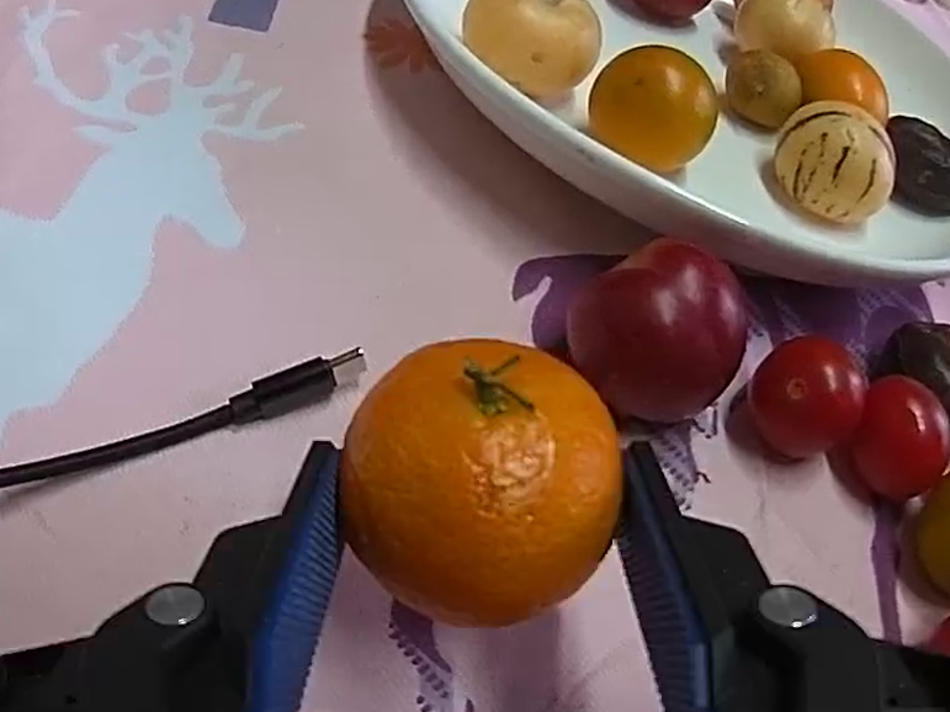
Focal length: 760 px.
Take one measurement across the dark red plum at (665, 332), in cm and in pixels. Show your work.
Real span ≈ 3.7 cm
Opposite edges: (610, 269), (720, 395)
Span in pixels = √((720 − 610)² + (395 − 269)²) = 167 px
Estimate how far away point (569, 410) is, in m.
0.109
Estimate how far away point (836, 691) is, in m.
0.061
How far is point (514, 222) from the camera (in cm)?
21.2
